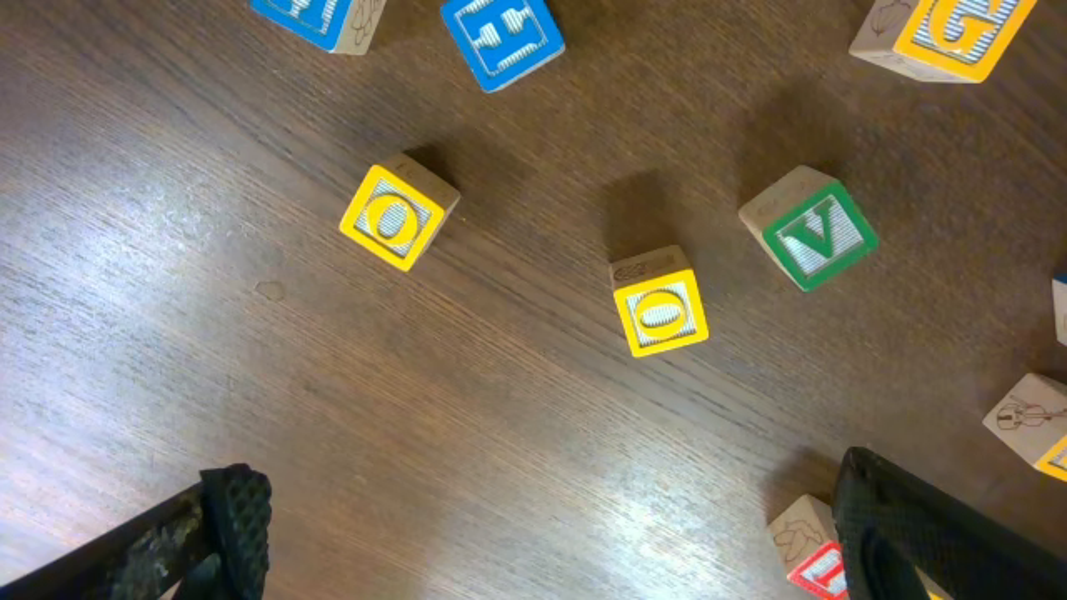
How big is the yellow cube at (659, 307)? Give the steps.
Real size ≈ 4.1 cm
Endpoints: (645, 253), (671, 349)
Size in pixels = √((671 - 645)² + (349 - 253)²) = 99 px
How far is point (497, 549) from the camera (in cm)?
30.0
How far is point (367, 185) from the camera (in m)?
0.193
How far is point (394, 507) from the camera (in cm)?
29.4
